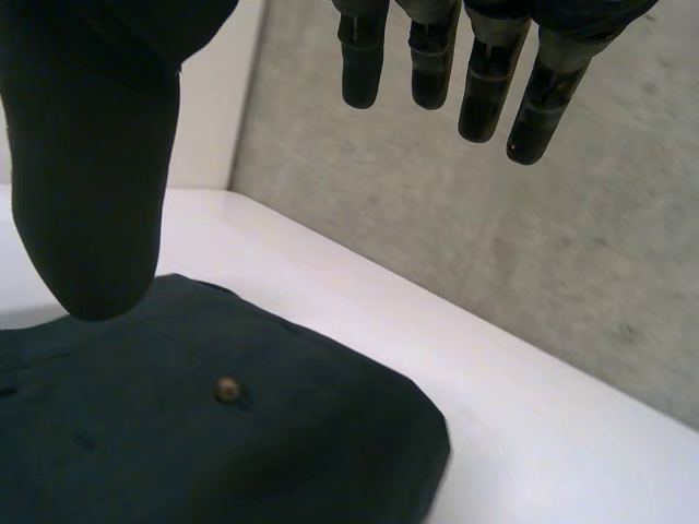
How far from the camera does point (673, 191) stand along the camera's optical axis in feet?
1.619

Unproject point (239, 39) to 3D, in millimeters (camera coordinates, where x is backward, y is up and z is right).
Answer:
(-816, 418, -202)

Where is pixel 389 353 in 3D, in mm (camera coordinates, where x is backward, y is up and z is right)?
(-519, -114, 53)

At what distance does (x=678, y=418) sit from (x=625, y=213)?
255 mm

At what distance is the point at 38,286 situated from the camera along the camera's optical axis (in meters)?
0.468

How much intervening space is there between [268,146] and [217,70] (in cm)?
16.7

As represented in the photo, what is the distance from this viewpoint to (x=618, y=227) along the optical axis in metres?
0.529

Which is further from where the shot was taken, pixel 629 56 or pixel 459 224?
pixel 459 224

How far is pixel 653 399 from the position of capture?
0.525 metres

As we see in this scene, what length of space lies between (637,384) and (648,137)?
11.96 inches

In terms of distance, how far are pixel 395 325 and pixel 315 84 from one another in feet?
1.562

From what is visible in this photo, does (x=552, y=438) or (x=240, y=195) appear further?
(x=240, y=195)

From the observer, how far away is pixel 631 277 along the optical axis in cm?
52.7

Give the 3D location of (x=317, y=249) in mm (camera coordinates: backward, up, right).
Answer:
(-734, 15, -48)

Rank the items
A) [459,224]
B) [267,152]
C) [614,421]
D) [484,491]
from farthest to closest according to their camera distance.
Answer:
[267,152], [459,224], [614,421], [484,491]

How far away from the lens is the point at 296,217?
2.758 ft

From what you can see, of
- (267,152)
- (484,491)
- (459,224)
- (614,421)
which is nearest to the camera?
(484,491)

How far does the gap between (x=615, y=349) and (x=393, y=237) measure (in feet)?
1.154

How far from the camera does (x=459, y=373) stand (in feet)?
1.683

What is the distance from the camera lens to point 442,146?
653 millimetres

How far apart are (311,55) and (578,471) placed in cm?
74.4

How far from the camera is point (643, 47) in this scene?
0.496 m

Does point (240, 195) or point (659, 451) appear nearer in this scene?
point (659, 451)
